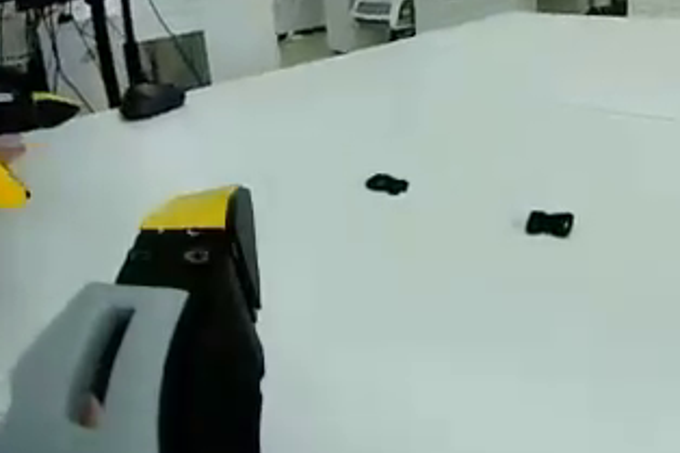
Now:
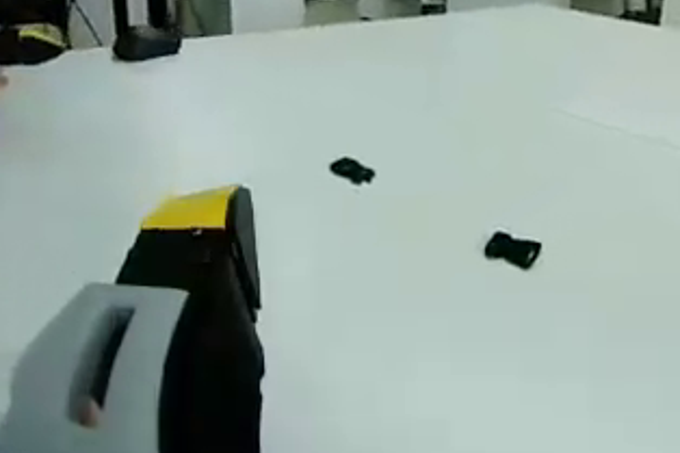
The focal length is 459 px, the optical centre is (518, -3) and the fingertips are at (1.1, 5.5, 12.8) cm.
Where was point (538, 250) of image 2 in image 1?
[571, 221]
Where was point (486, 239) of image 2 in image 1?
[525, 219]
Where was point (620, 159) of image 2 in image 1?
[624, 137]
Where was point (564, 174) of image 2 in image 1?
[576, 156]
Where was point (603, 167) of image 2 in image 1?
[610, 146]
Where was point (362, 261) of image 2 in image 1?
[419, 257]
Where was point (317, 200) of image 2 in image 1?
[361, 215]
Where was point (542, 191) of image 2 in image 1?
[562, 170]
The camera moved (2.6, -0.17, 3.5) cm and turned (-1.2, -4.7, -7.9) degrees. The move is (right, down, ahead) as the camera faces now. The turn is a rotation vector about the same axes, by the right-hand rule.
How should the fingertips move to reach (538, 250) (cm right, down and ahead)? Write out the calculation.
In image 1: (571, 221)
Lens distortion: noticeable, but triangulation still works here
Without the rotation = (571, 221) rotated by (1.2, 4.7, 7.9) degrees = (578, 219)
Parallax in x = 578 − 538 = 40 px
Pixels from centre = 578 − 518 = 60 px
Depth = (focal length × move right − pixels from centre × move ahead) ÷ parallax = (459 × 2.6 − 60 × 3.5) ÷ 40 = (1193.4 − 210) ÷ 40 = 983.4 ÷ 40 = 24.6 cm
Right of the camera ≈ 1.2 cm
Down from the camera ≈ 15.3 cm
Offset = (right, down, depth) − fingertips = (1.2, 15.3, 24.6) − (1.1, 5.5, 12.8) = (0.1, 9.8, 11.8) cm
Between the fingers? no
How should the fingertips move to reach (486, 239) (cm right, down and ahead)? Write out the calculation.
In image 1: (525, 219)
Lens distortion: noticeable, but triangulation still works here
Without the rotation = (525, 219) rotated by (1.2, 4.7, 7.9) degrees = (533, 209)
Parallax in x = 533 − 486 = 47 px
Pixels from centre = 533 − 518 = 15 px
Depth = (focal length × move right − pixels from centre × move ahead) ÷ parallax = (459 × 2.6 − 15 × 3.5) ÷ 47 = (1193.4 − 52.5) ÷ 47 = 1140.9 ÷ 47 = 24.3 cm
Right of the camera ≈ -1.9 cm
Down from the camera ≈ 14.3 cm
Offset = (right, down, depth) − fingertips = (-1.9, 14.3, 24.3) − (1.1, 5.5, 12.8) = (-3.0, 8.8, 11.5) cm
Between the fingers? no
